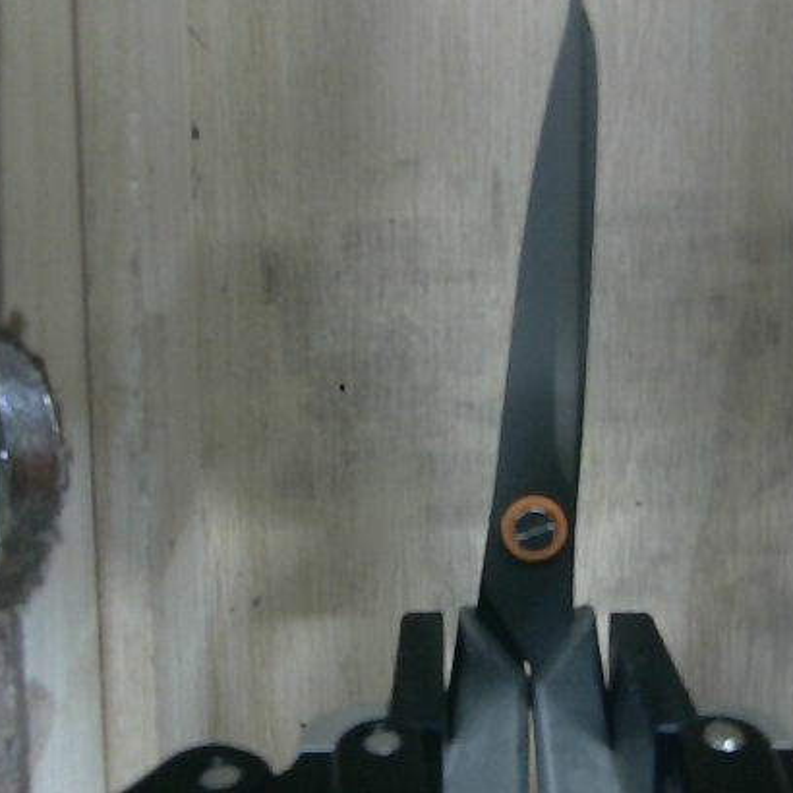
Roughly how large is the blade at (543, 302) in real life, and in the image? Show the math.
Actual span: about 9.5 cm
Edge pixels: (523, 658), (557, 59)
Span in the image = sqrt((557 - 523)^2 + (658 - 59)^2) = 600 px
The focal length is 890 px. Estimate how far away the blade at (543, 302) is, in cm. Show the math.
Distance from the camera = focal length * actual span / span in the image = 890 * 9.5 / 600 = 14.1 cm
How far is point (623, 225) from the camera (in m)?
0.19
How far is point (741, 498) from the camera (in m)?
0.20
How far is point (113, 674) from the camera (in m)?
0.15
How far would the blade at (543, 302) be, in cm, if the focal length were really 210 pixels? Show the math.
Distance from the camera = focal length * actual span / span in the image = 210 * 9.5 / 600 = 3.3 cm
